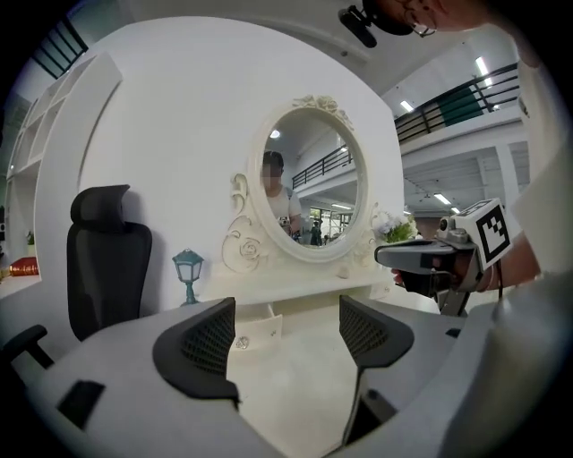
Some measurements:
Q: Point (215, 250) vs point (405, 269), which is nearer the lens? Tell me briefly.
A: Point (405, 269), by the look of it.
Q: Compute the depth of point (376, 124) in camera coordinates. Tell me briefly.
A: 606 mm from the camera.
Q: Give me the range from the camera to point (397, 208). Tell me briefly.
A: 677 mm.
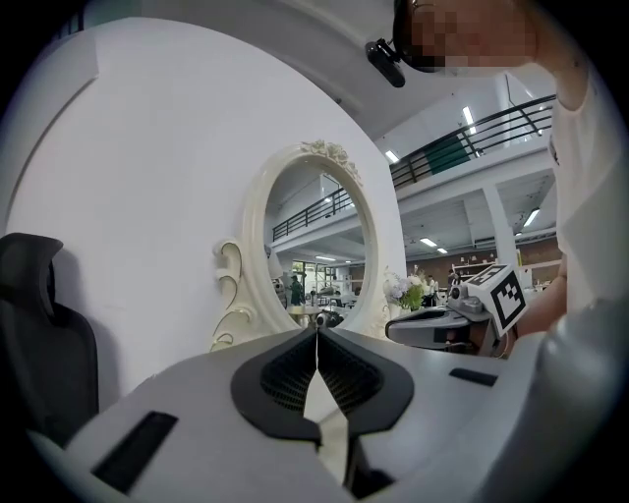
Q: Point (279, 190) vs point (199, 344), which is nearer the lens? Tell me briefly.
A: Point (199, 344), by the look of it.
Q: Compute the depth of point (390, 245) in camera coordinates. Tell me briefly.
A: 711 mm from the camera.
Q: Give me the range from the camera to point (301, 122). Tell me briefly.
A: 468 mm.
